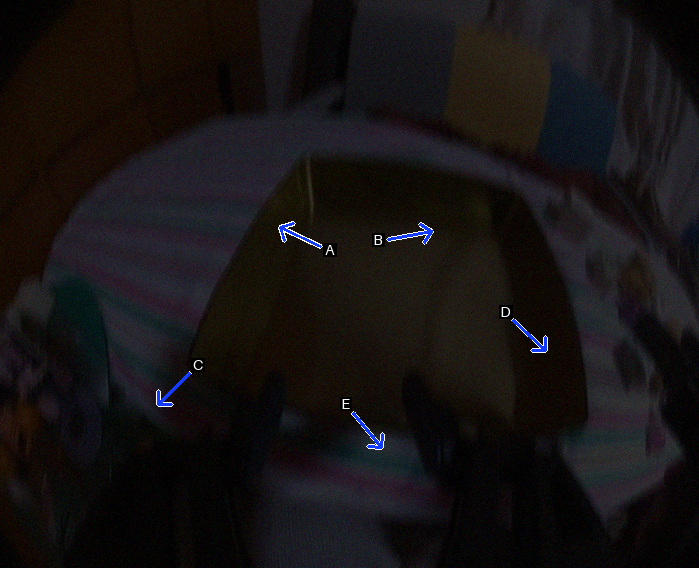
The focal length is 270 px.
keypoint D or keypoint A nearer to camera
keypoint D
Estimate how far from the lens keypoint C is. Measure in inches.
7.0
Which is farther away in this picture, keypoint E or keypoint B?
keypoint B
